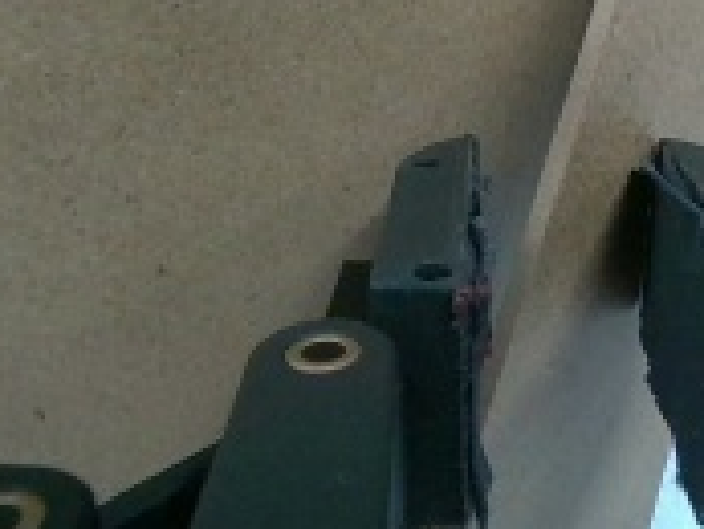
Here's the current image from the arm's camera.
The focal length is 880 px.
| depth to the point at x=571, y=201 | 3.7 in. |
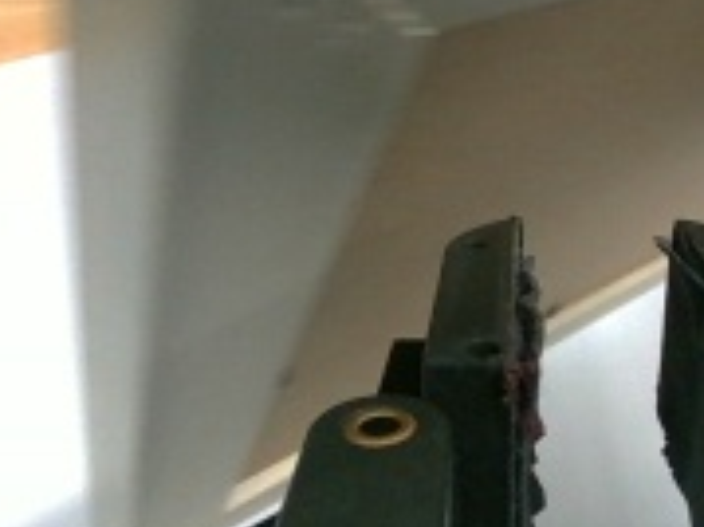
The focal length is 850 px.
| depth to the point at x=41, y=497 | 8.9 in. |
